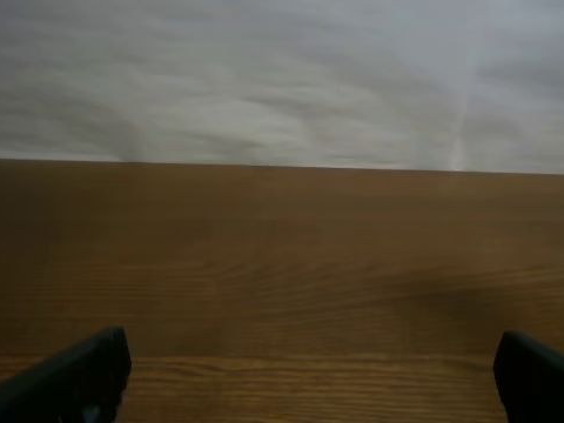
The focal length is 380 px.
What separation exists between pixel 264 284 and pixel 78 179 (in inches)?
14.91

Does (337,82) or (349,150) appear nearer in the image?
(337,82)

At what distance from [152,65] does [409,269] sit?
1.525 ft

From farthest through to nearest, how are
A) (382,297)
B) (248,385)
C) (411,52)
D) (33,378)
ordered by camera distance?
(411,52) → (382,297) → (248,385) → (33,378)

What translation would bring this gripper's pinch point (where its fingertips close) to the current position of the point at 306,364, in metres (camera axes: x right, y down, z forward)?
(0.013, 0.085, 0.203)

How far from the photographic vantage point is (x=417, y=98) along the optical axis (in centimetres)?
58.2

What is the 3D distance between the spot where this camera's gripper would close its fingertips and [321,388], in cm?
21.0

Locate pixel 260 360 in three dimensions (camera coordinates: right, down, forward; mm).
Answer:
(-17, 118, 304)

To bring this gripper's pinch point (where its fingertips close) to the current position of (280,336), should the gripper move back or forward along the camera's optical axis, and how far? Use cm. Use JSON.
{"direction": "forward", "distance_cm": 22.9}

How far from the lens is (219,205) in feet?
1.727

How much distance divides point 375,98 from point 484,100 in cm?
17.4

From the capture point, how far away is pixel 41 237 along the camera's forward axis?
45.5cm

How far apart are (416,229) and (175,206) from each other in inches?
12.53

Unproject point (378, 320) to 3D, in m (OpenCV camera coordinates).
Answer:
(0.088, 0.098, 0.339)

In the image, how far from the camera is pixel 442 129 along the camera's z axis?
23.83 inches

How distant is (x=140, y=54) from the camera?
569 millimetres

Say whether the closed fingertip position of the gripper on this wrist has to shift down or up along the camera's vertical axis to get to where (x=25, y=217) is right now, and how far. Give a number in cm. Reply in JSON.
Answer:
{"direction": "up", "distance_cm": 2.8}

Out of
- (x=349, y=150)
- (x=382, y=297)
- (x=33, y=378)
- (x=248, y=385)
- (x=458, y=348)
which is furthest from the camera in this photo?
(x=349, y=150)

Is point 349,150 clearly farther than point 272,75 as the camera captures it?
Yes

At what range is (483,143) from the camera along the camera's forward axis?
615 millimetres

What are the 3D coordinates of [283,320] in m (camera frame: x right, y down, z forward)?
(0.002, 0.097, 0.342)

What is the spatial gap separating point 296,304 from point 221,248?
0.122m

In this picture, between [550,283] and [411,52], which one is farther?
[411,52]

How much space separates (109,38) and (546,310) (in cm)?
64.3

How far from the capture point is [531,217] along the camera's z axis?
0.503 meters

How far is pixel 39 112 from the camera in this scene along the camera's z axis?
24.24 inches

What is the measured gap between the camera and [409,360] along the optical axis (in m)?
0.301
